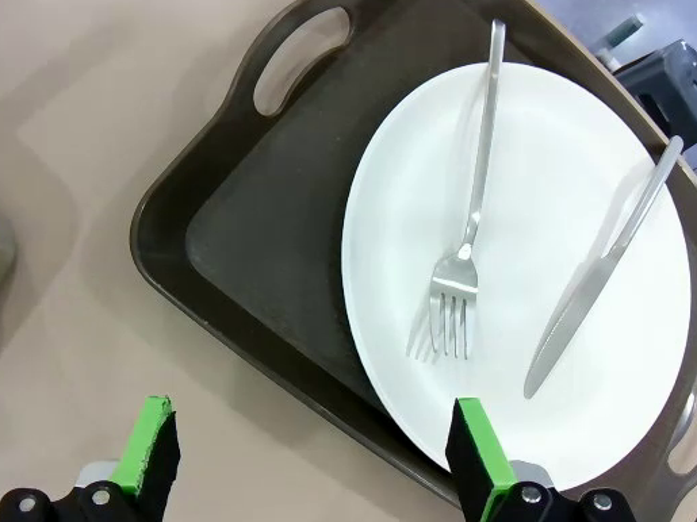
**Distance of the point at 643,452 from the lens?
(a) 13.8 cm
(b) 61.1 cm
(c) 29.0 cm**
(c)

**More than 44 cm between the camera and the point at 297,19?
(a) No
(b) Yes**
(a)

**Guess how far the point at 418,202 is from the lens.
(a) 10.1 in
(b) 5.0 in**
(a)

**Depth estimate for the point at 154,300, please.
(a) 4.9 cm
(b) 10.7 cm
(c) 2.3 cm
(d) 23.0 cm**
(d)

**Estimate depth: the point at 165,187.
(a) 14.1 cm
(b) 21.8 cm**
(b)

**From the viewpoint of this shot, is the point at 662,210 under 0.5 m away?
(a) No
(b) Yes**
(b)

